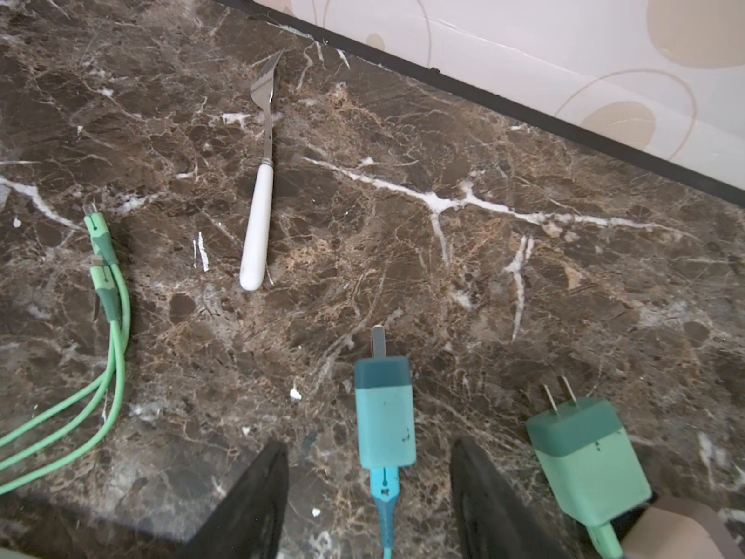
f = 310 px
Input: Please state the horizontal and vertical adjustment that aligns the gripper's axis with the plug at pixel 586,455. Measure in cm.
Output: 10.9 to the right, 5.7 down
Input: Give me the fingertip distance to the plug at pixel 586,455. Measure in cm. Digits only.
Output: 12.9
